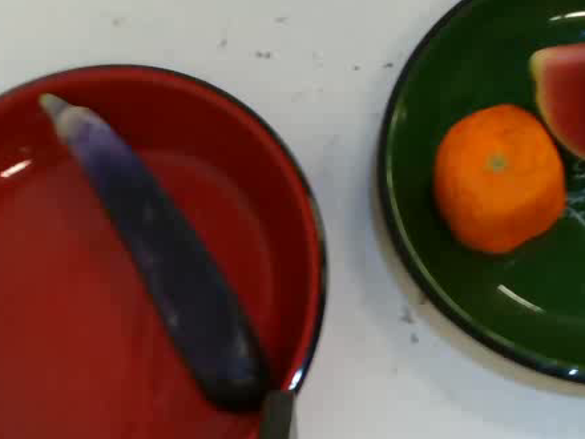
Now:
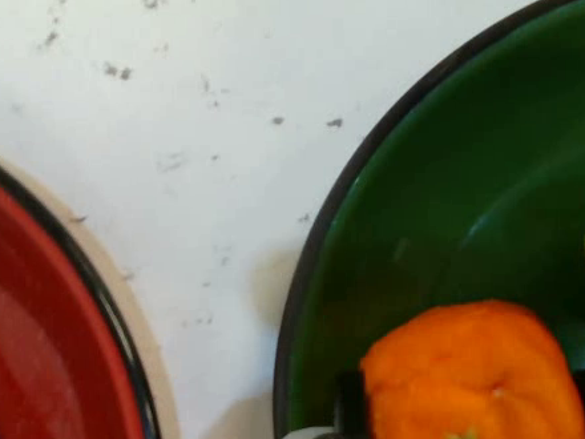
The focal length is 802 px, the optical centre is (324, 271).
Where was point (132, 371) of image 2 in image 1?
[301, 177]
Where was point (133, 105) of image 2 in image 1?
[274, 71]
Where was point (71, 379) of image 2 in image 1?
[254, 210]
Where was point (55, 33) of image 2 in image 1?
[225, 40]
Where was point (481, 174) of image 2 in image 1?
[473, 75]
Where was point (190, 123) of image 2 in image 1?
[307, 75]
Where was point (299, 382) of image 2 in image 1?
[390, 175]
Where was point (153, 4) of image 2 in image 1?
[281, 20]
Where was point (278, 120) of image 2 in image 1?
[357, 68]
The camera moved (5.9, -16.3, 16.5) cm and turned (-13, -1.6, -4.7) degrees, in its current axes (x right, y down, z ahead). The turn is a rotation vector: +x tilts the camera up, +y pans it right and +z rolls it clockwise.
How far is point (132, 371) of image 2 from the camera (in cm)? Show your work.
In image 1: (301, 177)
Lens distortion: small
Without the rotation = (301, 177) rotated by (13, 1.6, 4.7) degrees = (339, -16)
Disparity in y = -16 − 371 = -387 px
Pixels from centre = -16 − 271 = -287 px
Depth = (focal length × move down − pixels from centre × move ahead) ÷ disparity = (802 × (-16.3) − (-287) × 16.5) ÷ (-387) = (-13072.6 − (-4735.5)) ÷ (-387) = -8337.1 ÷ (-387) = 21.5 cm
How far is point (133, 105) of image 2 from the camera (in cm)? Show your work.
In image 1: (274, 71)
Lens distortion: small
Without the rotation = (274, 71) rotated by (13, 1.6, 4.7) degrees = (319, -140)
Disparity in y = -140 − 105 = -245 px
Pixels from centre = -140 − 271 = -411 px
Depth = (focal length × move down − pixels from centre × move ahead) ÷ disparity = (802 × (-16.3) − (-411) × 16.5) ÷ (-245) = (-13072.6 − (-6781.5)) ÷ (-245) = -6291.1 ÷ (-245) = 25.7 cm
